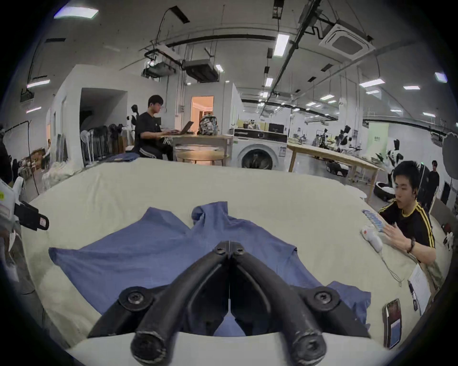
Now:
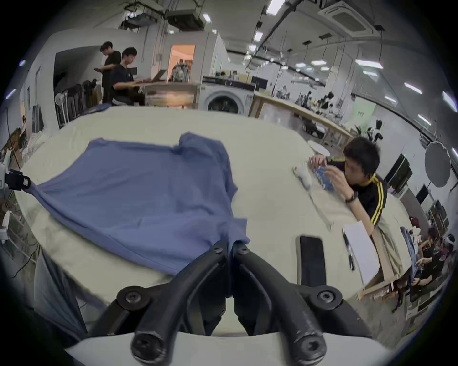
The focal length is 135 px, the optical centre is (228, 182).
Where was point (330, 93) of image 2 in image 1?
[347, 127]
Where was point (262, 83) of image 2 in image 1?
[280, 128]
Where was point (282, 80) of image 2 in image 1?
[295, 123]
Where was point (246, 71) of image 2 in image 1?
[260, 118]
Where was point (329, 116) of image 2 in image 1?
[349, 151]
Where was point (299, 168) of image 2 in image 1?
[367, 231]
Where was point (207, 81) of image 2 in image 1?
[239, 135]
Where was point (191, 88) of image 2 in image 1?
[221, 141]
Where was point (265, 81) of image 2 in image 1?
[282, 126]
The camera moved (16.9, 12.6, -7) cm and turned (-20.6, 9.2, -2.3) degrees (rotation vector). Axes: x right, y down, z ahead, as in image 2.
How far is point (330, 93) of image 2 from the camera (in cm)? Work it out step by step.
Same point in image 1: (347, 127)
Lens distortion: too large to triangulate
Estimated depth ≈ 261.8 cm
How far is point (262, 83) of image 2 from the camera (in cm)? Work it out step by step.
Same point in image 1: (280, 128)
Lens distortion: too large to triangulate
Estimated depth ≈ 613.4 cm
